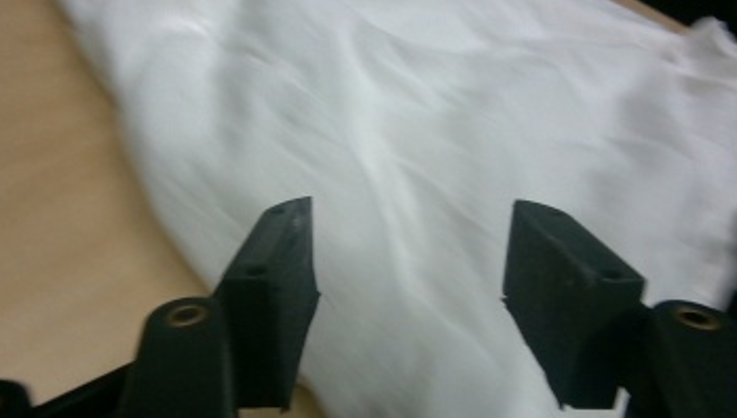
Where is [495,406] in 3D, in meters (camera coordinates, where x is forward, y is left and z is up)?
(0.168, -0.047, -0.074)

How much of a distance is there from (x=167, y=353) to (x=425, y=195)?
0.179m

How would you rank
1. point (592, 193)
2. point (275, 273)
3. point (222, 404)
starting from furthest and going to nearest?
point (592, 193), point (275, 273), point (222, 404)

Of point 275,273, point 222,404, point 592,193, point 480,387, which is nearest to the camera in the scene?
point 222,404

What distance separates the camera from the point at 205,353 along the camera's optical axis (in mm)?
62

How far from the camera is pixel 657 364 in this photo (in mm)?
64

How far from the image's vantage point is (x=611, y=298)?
0.234 feet

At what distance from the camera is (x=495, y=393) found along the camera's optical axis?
170mm

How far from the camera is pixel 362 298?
18.8 cm

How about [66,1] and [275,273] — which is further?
[66,1]

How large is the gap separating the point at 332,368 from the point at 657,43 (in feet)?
1.339

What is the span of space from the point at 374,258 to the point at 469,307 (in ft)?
0.148

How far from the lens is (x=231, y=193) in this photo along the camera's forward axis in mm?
212

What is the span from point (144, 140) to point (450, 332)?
168mm

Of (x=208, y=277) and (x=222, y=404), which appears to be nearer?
(x=222, y=404)

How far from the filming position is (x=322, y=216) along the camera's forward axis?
0.211 m

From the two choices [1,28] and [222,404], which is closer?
[222,404]

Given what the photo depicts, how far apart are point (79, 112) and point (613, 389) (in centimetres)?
26.5

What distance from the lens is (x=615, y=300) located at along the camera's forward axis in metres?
0.071

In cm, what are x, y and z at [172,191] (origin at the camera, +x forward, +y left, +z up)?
(21.1, 9.0, 0.8)

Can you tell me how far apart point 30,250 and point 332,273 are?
0.408 feet

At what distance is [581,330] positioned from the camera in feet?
0.242

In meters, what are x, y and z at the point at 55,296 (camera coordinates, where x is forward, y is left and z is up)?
(0.177, 0.122, -0.034)
